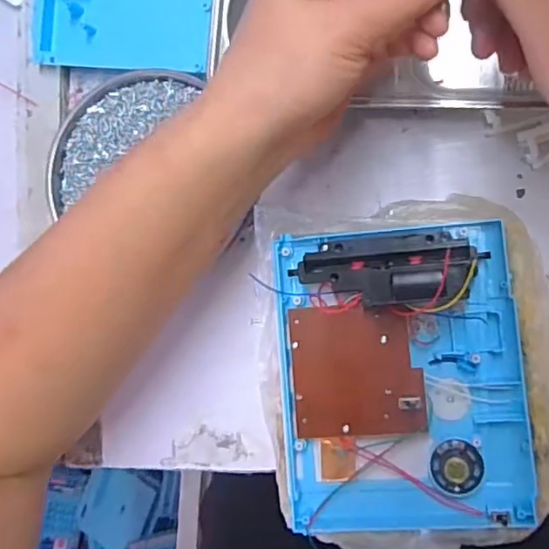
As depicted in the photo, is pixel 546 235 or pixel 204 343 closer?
pixel 546 235

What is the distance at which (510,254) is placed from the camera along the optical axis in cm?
30.8

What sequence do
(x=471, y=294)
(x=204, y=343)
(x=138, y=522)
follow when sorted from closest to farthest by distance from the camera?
(x=471, y=294)
(x=204, y=343)
(x=138, y=522)

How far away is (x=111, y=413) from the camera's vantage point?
1.368ft

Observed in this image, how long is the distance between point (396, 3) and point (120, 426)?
1.049 ft

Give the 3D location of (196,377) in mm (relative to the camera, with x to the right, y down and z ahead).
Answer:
(-48, 65, 405)

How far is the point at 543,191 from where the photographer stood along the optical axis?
33.7 cm

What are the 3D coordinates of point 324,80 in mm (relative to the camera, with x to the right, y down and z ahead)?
(21, -80, 230)

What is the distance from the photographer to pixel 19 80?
0.427 m

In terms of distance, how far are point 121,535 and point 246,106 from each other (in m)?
0.966

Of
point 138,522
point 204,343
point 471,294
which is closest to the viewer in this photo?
point 471,294

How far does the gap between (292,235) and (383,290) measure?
6.9 cm

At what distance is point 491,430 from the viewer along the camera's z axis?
1.042ft

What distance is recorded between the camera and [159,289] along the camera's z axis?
11.46 inches

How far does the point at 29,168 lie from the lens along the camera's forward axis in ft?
1.392

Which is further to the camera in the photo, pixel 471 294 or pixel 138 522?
pixel 138 522

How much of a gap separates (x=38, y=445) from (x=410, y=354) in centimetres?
19.1

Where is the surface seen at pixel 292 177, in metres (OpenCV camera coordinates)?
(0.014, -0.065, 0.375)

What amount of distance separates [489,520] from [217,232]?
20.9cm

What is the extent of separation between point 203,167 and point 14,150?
24.0cm

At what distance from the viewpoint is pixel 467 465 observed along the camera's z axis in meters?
0.319

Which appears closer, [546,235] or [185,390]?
[546,235]

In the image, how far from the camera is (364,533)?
34.0 cm
